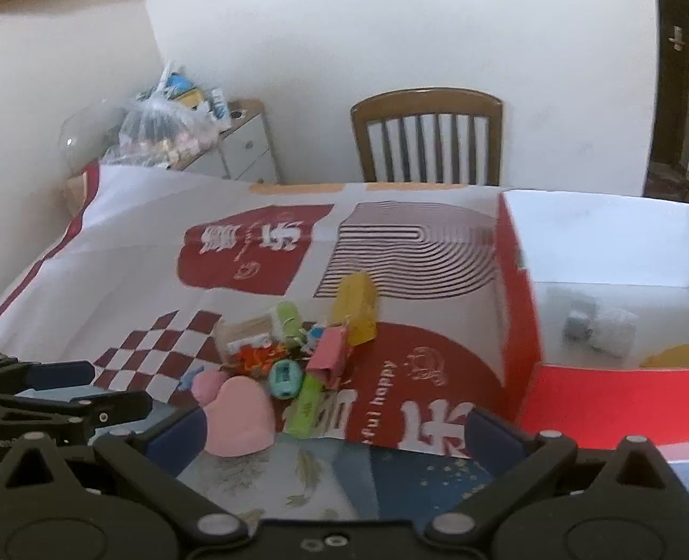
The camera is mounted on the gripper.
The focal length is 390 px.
Which is more close to camera, pixel x=630, y=299 or pixel x=651, y=390? pixel x=651, y=390
What depth does the camera see pixel x=21, y=252 at, in centimeters? Digits only. 74.7
Give me the range from the camera to pixel x=591, y=297. I need it in centimeters. Digits only. 36.7
